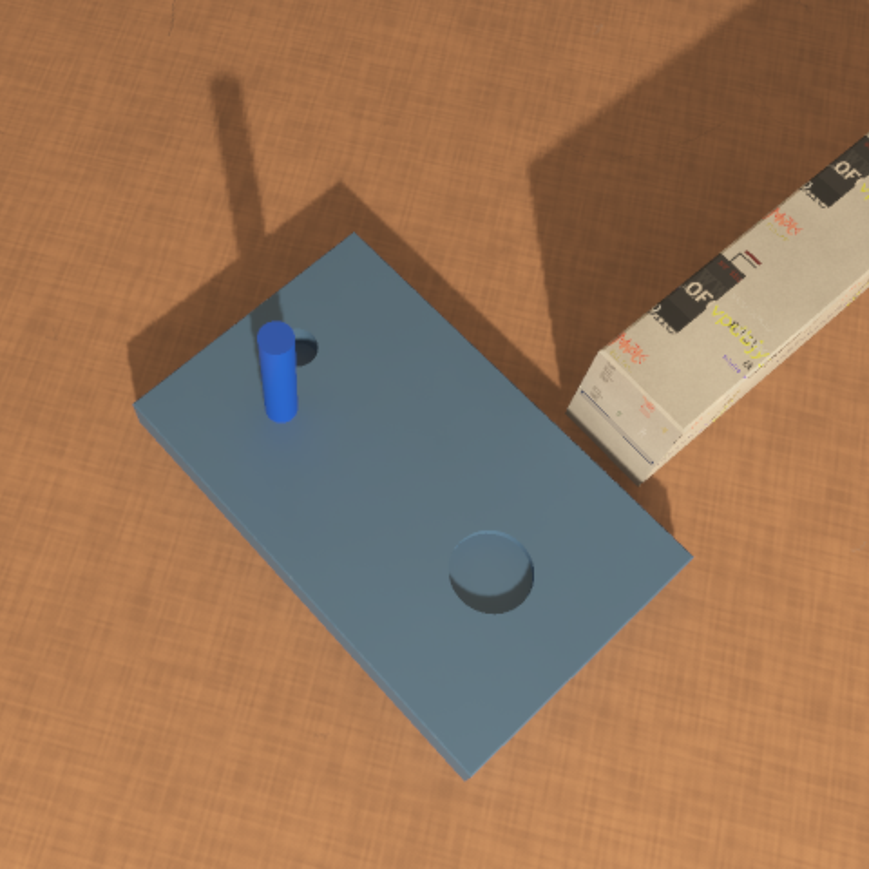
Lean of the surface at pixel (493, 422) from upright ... 90°
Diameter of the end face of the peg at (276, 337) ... 10 mm
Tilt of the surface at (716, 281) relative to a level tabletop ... 0°
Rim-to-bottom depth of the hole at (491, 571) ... 3 mm
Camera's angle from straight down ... 22°
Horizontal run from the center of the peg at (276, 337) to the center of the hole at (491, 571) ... 76 mm
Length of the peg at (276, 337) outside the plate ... 46 mm
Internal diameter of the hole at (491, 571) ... 24 mm
